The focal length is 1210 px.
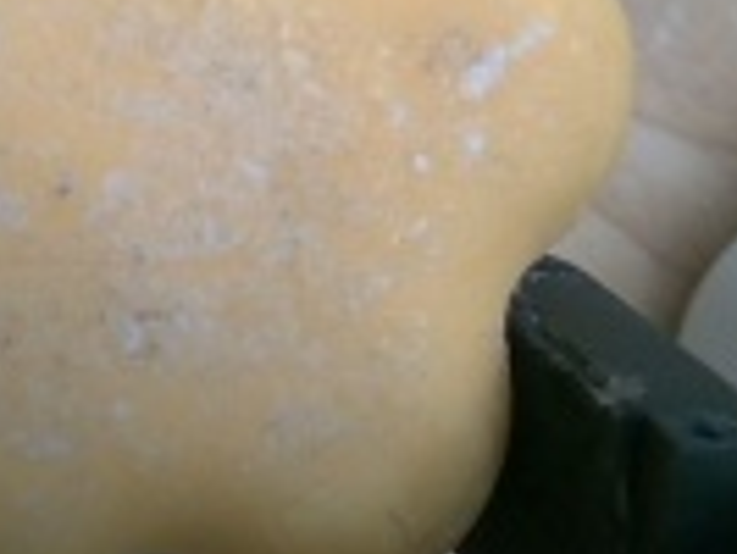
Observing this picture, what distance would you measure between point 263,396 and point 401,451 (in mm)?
10

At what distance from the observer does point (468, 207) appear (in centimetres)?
7.9

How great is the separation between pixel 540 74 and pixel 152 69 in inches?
0.97

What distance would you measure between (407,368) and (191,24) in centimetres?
2.6

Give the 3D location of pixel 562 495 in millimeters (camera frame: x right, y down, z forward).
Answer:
(12, 14, 84)

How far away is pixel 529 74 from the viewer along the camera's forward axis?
7.9cm

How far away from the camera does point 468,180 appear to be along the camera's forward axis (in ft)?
0.26

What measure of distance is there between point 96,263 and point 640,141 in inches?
4.51

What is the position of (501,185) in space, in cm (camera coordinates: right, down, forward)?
(0.8, -0.6, 8.0)

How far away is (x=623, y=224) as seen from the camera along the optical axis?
0.566 ft

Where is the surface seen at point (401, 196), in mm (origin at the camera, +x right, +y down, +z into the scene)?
(2, -5, 77)

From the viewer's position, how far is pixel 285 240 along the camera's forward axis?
0.07 meters

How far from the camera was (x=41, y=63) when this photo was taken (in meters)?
0.07

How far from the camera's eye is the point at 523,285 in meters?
0.10

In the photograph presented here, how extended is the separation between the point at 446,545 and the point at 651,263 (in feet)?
0.32

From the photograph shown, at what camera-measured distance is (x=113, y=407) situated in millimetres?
72

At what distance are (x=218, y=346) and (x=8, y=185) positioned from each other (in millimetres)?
16

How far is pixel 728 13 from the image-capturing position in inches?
6.87
